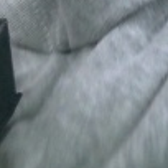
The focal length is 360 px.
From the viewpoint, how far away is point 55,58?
0.111 m

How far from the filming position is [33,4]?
0.120 metres

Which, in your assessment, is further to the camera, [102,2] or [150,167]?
[102,2]

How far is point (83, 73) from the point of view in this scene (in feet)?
0.319

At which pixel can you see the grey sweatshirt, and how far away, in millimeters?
(140, 51), 94 millimeters

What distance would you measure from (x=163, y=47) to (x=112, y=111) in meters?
0.023

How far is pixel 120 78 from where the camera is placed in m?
0.090

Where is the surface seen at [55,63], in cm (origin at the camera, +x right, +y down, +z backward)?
(-0.8, -0.6, -10.9)

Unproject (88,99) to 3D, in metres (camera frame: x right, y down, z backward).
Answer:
(0.001, 0.004, -0.090)

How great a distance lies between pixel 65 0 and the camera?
102 mm

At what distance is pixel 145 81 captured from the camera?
87mm

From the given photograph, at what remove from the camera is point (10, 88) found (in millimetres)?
98

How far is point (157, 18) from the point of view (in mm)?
99

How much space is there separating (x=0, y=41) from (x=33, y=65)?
0.062ft

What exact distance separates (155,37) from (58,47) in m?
0.032

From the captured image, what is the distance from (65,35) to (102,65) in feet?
0.069
